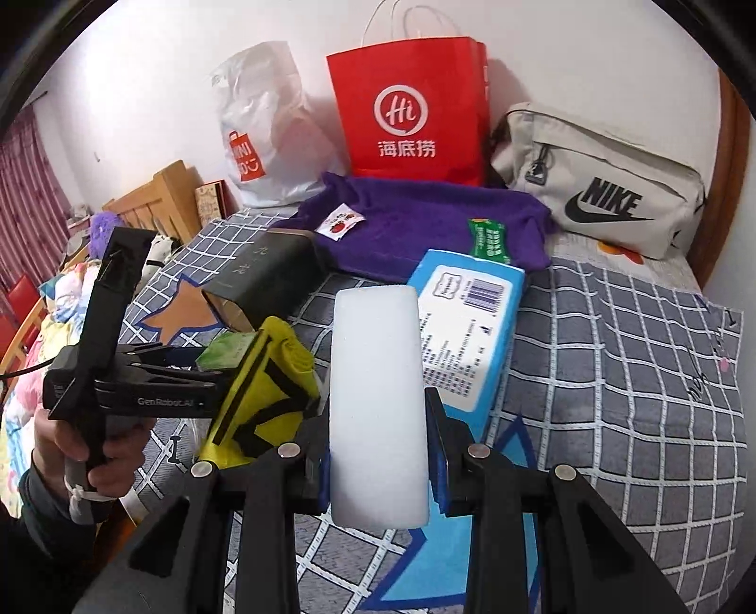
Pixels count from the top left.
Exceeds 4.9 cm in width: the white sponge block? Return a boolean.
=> false
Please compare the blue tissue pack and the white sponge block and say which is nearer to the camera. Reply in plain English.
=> The white sponge block is nearer.
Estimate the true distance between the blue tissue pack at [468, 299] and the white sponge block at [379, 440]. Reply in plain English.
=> Roughly 14.5 cm in a straight line.
